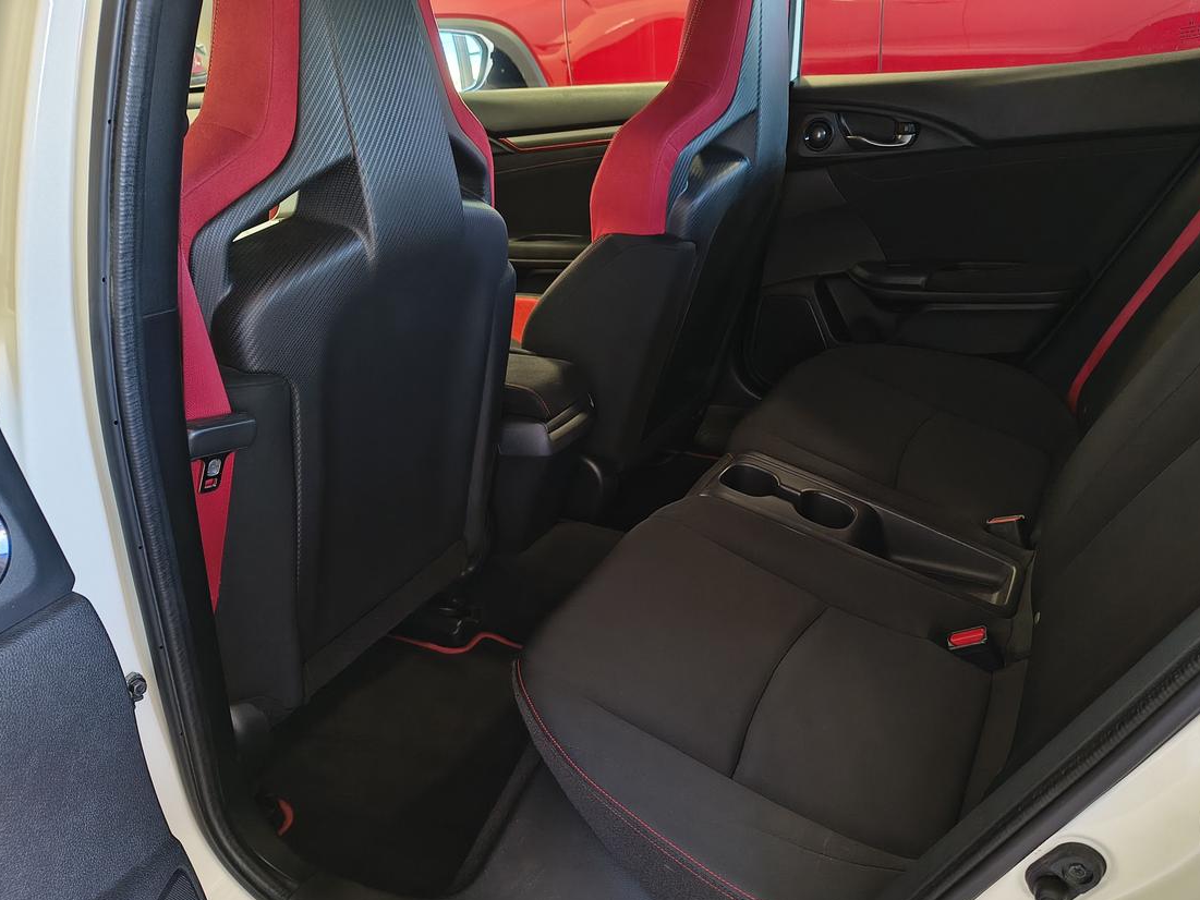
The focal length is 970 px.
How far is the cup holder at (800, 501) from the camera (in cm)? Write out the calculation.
Edges: (725, 470), (854, 522)
Physical size ≈ 18.3 cm
Apparent size = √((854 - 725)² + (522 - 470)²) = 139 px
Depth = focal length · physical size / apparent size = 970 · 18.3 / 139 = 127.7 cm
